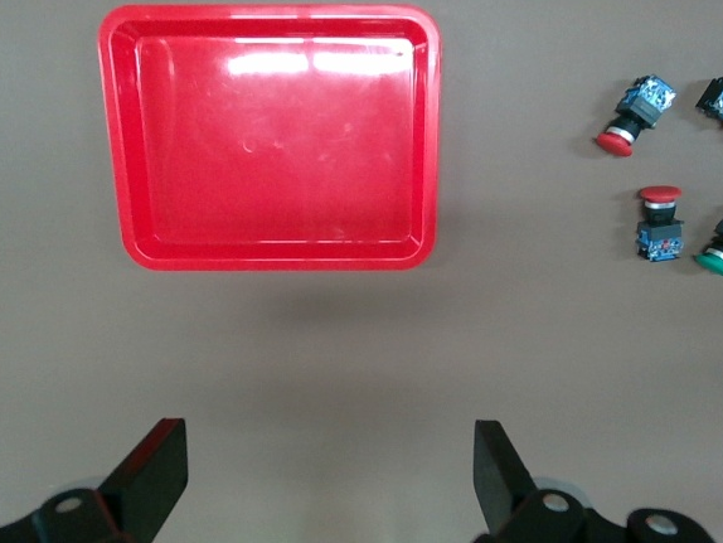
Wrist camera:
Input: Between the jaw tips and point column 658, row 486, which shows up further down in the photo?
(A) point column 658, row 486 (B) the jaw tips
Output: (A) point column 658, row 486
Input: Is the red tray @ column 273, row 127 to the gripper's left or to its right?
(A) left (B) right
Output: (A) left
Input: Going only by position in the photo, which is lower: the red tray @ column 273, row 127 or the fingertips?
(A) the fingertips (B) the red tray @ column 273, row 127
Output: (A) the fingertips
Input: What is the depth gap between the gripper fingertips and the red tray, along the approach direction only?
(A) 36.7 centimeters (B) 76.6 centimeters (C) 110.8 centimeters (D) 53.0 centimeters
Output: (A) 36.7 centimeters
